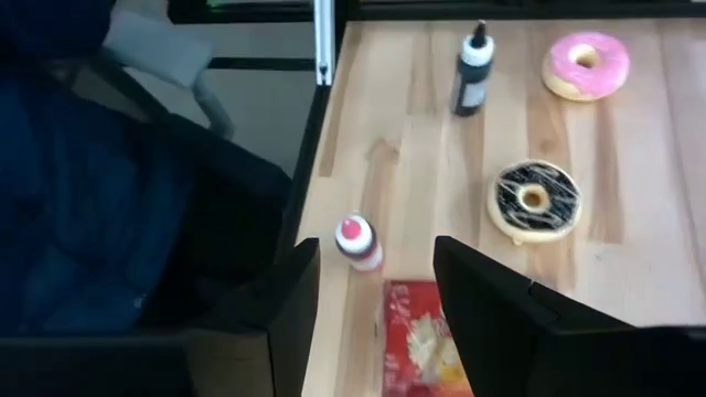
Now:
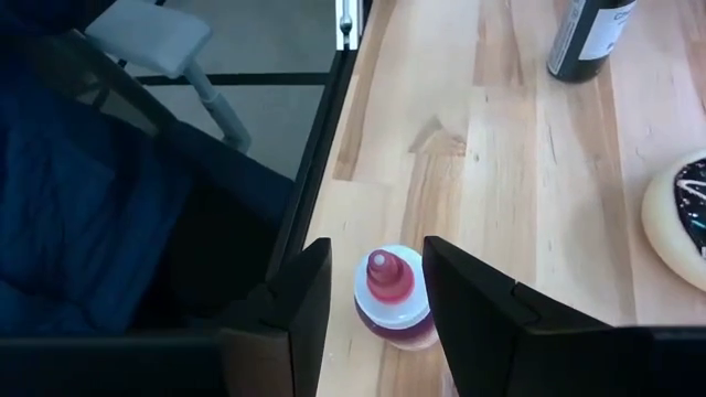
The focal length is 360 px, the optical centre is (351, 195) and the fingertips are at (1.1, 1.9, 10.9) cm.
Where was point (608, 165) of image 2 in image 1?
[476, 170]
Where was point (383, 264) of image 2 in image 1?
[349, 224]
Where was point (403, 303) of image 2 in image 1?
[359, 241]
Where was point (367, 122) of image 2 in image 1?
[339, 138]
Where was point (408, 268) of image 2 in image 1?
[363, 225]
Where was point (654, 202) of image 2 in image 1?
[489, 191]
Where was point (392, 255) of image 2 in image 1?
[354, 221]
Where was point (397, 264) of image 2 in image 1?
[357, 223]
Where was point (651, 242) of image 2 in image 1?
[488, 212]
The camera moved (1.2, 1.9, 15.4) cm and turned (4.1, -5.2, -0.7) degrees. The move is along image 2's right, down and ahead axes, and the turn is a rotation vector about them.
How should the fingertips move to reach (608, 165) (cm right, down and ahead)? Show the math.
Same point in image 1: (476, 170)
Lens distortion: small
With the camera's turn undone = (476, 170) rotated by (-4.1, 5.2, 0.7) degrees = (514, 197)
Shift in x = 514 - 608 = -94 px
Pixels from centre = 514 - 351 = 163 px
Depth = (focal length * move right - pixels from centre * move ahead) / shift = (360 * 1.2 - 163 * 15.4) / (-94) = (432 - 2510.2) / (-94) = -2078.2 / (-94) = 22.1 cm
Right of the camera ≈ 16.0 cm
Down from the camera ≈ -1.9 cm
Offset = (right, down, depth) - fingertips = (16.0, -1.9, 22.1) - (1.1, 1.9, 10.9) = (14.9, -3.8, 11.2) cm
Between the fingers? no
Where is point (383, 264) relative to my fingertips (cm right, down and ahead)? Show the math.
Same point in image 1: (349, 224)
Lens distortion: small, but there's too little parallax to triangulate reliably
Estimated depth ≈ 10.9 cm
Right of the camera = (x - centre x) * depth / focal length = (383 - 351) * 10.9 / 360 = 1.0 cm
Down from the camera = (y - centre y) * depth / focal length = (264 - 195) * 10.9 / 360 = 2.1 cm
Offset = (right, down, depth) - fingertips = (1.0, 2.1, 10.9) - (1.1, 1.9, 10.9) = (-0.1, 0.2, 0.0) cm
Between the fingers? yes
